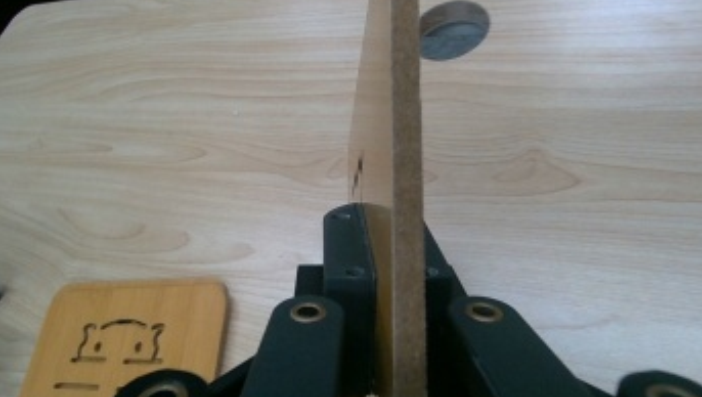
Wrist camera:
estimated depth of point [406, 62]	71 mm
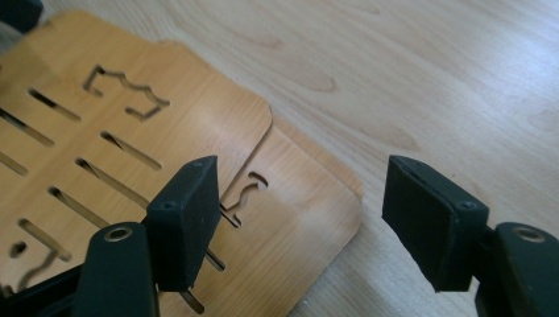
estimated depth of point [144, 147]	126 mm
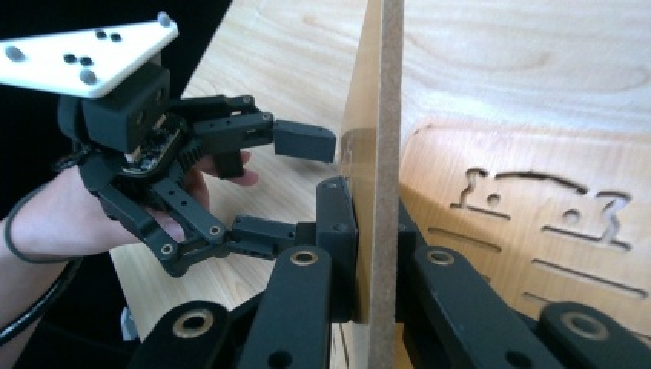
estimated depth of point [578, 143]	144 mm
